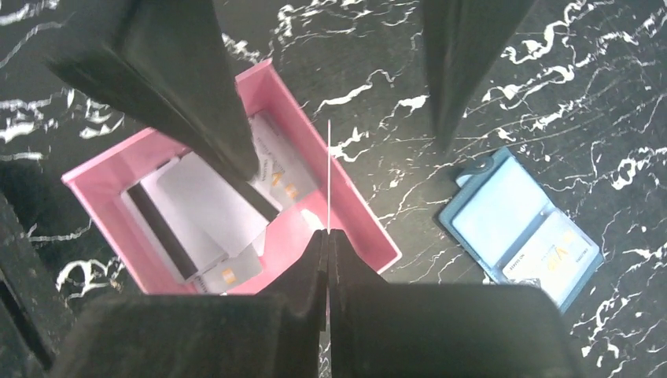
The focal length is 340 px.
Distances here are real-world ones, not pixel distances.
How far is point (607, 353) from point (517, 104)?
0.268 m

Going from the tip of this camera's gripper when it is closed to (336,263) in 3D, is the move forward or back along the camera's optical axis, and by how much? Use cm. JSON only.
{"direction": "back", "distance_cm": 4.8}

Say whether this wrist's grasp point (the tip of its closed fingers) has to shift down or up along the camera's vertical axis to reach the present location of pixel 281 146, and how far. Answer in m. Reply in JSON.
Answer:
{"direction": "up", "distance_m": 0.058}

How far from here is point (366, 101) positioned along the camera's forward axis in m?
0.325

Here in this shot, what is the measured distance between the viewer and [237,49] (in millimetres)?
308

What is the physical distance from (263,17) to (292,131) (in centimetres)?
12.2

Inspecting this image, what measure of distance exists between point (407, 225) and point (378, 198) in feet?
0.122

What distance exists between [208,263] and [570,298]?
1.114 ft

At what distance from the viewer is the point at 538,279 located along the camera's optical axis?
31.8 centimetres

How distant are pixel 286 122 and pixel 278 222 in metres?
0.084

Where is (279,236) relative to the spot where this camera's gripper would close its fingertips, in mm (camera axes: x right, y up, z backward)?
(-38, -20, -141)

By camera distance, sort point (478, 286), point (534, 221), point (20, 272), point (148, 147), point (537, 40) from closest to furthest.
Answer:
point (478, 286) → point (148, 147) → point (20, 272) → point (534, 221) → point (537, 40)

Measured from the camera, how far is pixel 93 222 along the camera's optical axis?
0.891 feet

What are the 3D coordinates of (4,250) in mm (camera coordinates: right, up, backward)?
(-255, -45, -261)

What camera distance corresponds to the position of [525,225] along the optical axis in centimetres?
32.9

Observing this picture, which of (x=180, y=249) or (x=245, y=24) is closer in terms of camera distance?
(x=180, y=249)

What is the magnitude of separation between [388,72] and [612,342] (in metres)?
0.354

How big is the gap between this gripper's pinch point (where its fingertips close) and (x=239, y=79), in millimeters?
136

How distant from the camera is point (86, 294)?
26.5 centimetres

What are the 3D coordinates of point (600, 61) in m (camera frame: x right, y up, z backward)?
(0.301, 0.148, -0.381)

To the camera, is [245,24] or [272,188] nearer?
[272,188]

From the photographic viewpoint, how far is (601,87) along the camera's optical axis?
0.377m

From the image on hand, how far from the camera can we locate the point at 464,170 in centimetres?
31.7

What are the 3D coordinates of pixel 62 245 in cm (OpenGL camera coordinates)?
(-21.4, -4.2, -26.6)

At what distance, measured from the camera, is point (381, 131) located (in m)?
0.324

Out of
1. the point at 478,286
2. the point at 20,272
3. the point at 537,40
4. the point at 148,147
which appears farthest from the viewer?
the point at 537,40

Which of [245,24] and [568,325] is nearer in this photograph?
[245,24]
